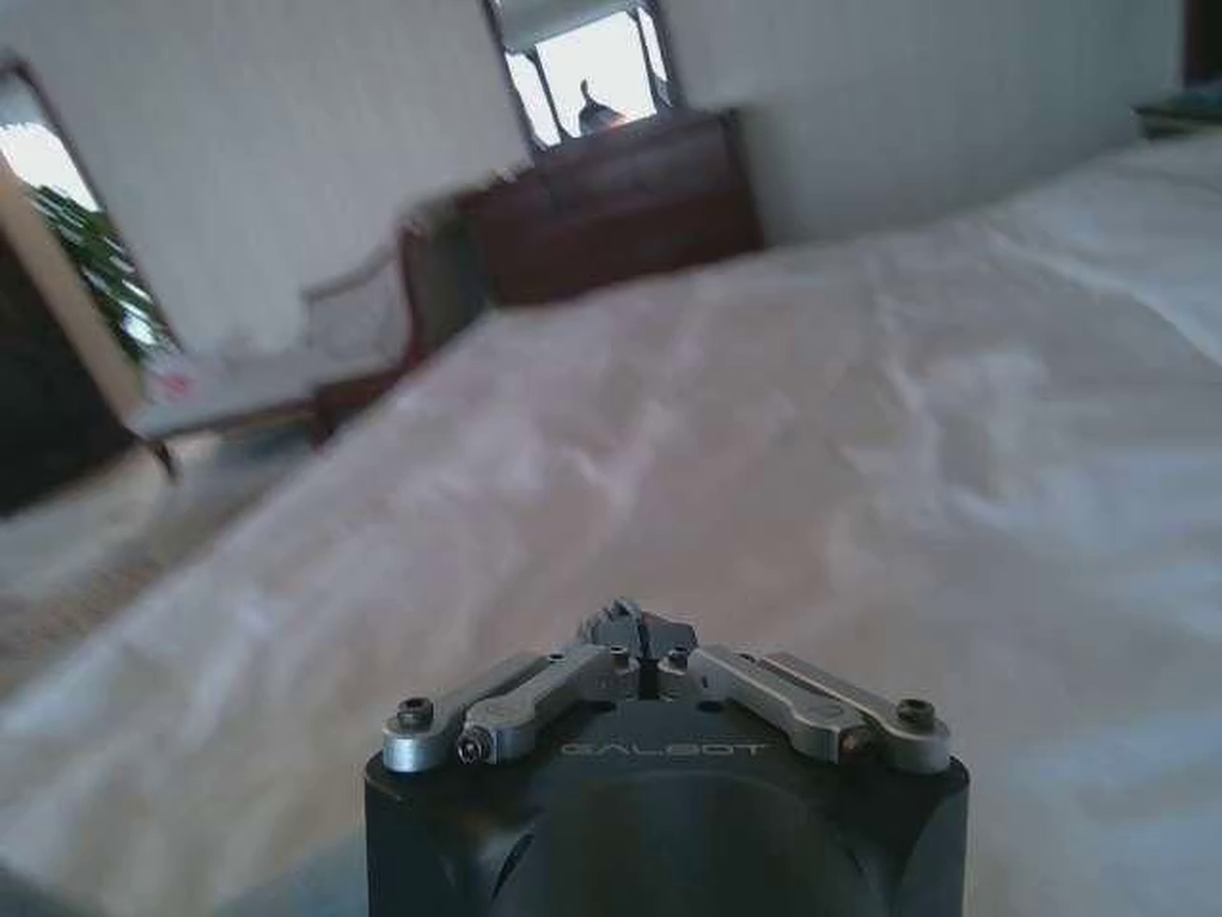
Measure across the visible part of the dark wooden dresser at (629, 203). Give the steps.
True size ≈ 113.3 cm
Endpoints: (474, 242), (746, 174)
Size in pixels = √((746 - 474)² + (242 - 174)²) = 280 px
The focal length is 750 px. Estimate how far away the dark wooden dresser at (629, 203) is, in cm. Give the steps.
Depth = focal length × true size / size in pixels = 750 × 113.3 / 280 = 303.5 cm
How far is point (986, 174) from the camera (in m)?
3.039
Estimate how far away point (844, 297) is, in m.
1.116
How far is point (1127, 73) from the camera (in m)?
2.786
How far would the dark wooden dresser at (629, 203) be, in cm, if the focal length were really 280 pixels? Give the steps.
Depth = focal length × true size / size in pixels = 280 × 113.3 / 280 = 113.3 cm
